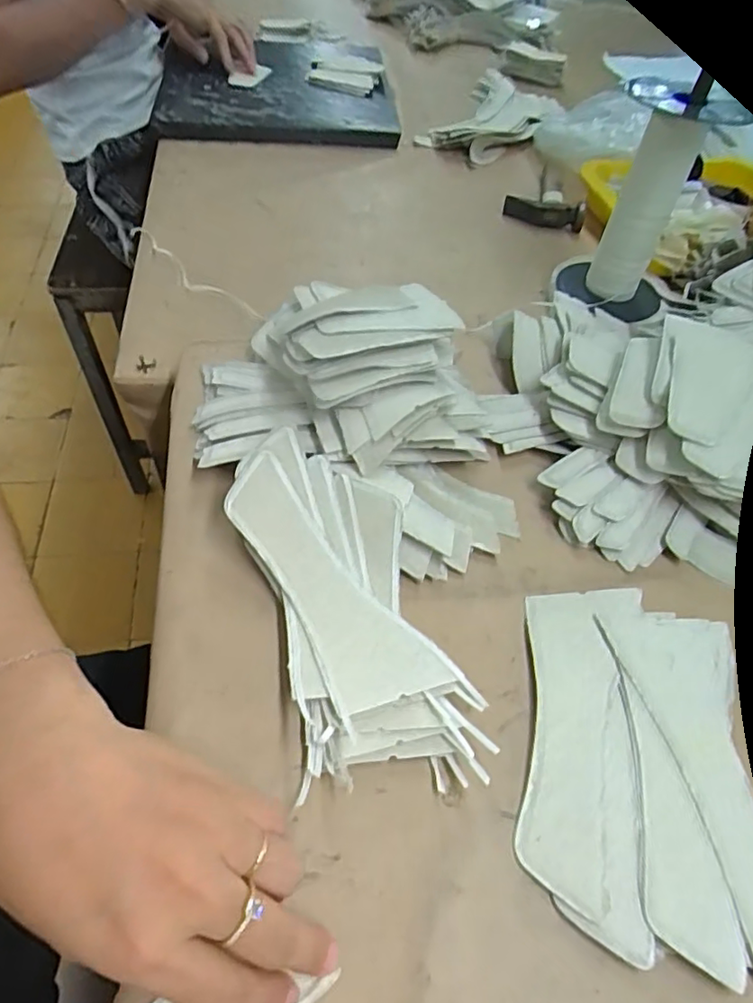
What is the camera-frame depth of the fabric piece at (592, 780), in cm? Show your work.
Opposite edges: (608, 589), (624, 961)
Physical size across the line of sight: about 18.8 cm
Size in pixels = sqrt((624 - 608)^2 + (961 - 589)^2) = 372 px
Focal length: about 590 px
Depth = focal length * physical size / size in pixels = 590 * 18.8 / 372 = 29.8 cm
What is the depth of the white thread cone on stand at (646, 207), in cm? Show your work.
Opposite edges: (682, 117), (605, 301)
Physical size across the line of sight: about 17.0 cm
Size in pixels = sqrt((682 - 605)^2 + (301 - 117)^2) = 199 px
Depth = focal length * physical size / size in pixels = 590 * 17.0 / 199 = 50.4 cm
